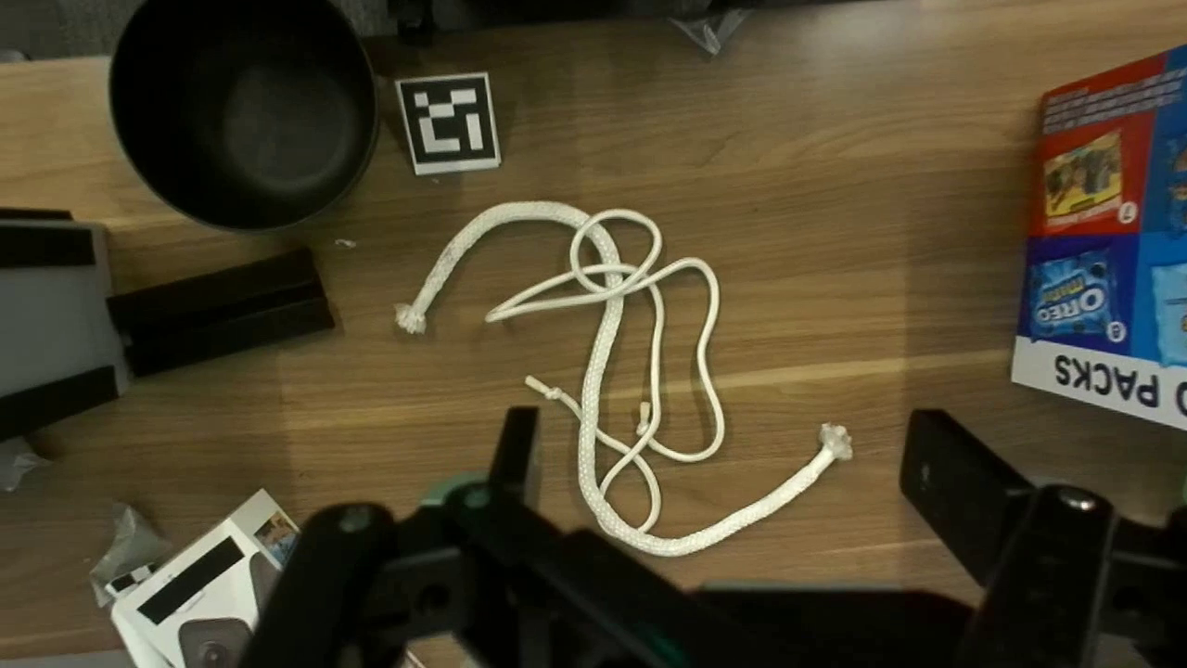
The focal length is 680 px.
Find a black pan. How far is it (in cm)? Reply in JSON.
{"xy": [245, 108], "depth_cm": 50.1}
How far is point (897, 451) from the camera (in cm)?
57.5
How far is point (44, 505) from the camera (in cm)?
55.0
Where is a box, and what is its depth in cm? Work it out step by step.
Pixel: (1102, 316)
Edge pixels: (1099, 74), (1099, 404)
Size in the image = 404 − 74 = 330 px
Real size ≈ 23.5 cm
Depth = focal length × real size ÷ size in the image = 680 × 23.5 ÷ 330 = 48.4 cm
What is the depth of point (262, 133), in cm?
50.5
